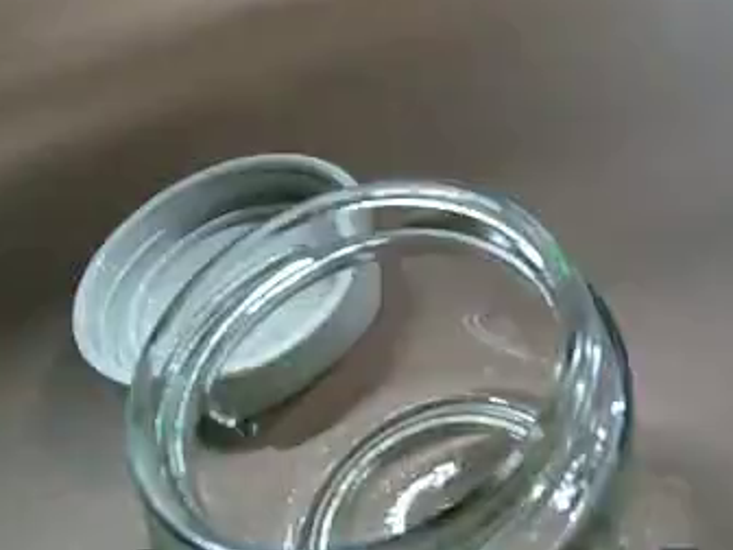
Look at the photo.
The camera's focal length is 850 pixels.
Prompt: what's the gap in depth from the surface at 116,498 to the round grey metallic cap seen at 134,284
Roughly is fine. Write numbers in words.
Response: four centimetres

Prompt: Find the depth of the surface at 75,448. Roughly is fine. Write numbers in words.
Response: twenty-four centimetres

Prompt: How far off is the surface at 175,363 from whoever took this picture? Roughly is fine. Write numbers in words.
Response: seventeen centimetres

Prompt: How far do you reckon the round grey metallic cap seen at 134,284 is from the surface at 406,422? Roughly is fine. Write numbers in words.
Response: ten centimetres

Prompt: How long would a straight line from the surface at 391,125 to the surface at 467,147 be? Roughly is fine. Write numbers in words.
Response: three centimetres

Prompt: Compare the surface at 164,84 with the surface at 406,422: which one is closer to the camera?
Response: the surface at 406,422

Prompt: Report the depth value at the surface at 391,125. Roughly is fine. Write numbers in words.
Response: twenty-nine centimetres

